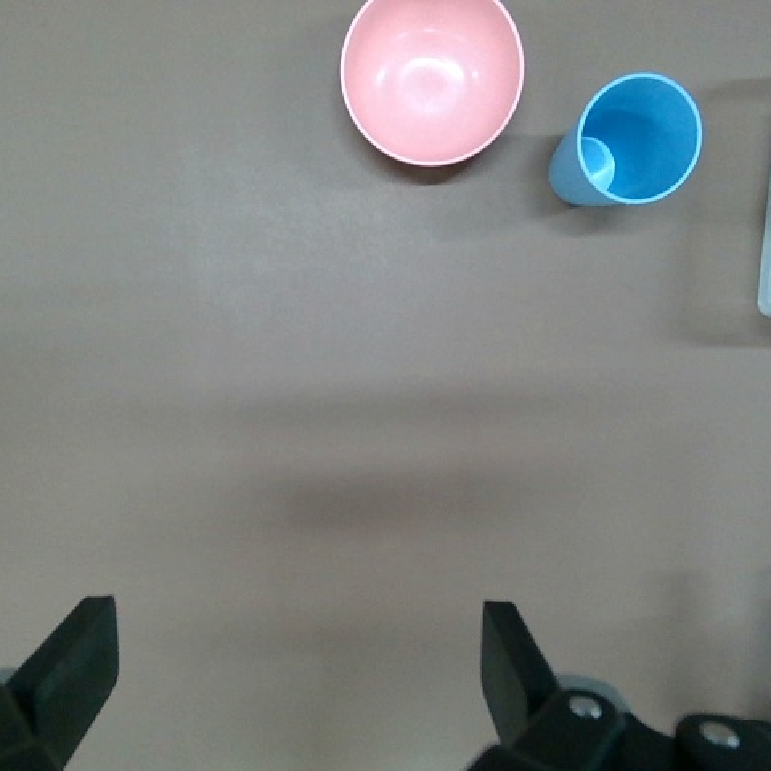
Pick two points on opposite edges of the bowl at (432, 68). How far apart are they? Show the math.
Physical size ≈ 13.6 cm
Opposite edges: (341, 83), (522, 83)
Size in the image = 522 - 341 = 181 px
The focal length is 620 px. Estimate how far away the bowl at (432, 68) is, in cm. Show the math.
Depth = focal length · physical size / size in the image = 620 · 13.6 / 181 = 46.6 cm
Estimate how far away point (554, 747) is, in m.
0.093
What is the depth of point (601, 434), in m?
0.546
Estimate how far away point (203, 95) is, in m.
0.508
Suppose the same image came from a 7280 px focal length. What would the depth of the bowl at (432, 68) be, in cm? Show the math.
Depth = focal length · physical size / size in the image = 7280 · 13.6 / 181 = 547.0 cm
